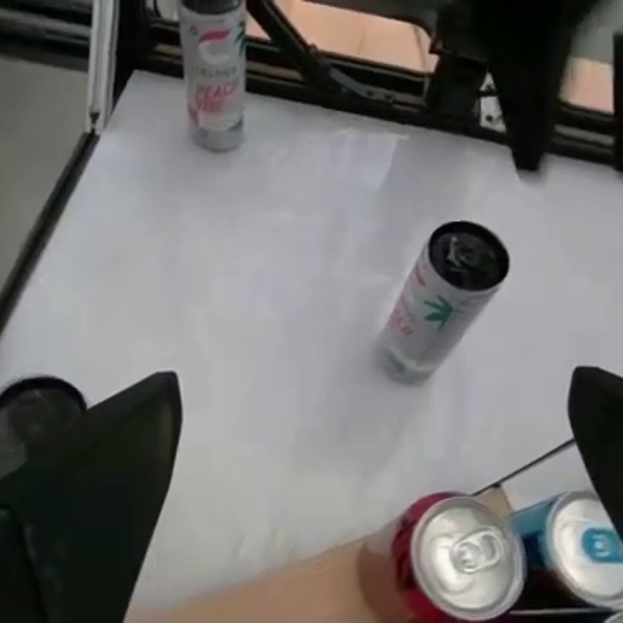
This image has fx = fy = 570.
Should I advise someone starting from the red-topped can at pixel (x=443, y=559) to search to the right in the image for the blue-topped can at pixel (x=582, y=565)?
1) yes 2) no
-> 1) yes
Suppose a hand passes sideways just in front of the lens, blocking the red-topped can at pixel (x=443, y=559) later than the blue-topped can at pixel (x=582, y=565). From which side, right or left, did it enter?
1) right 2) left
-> 1) right
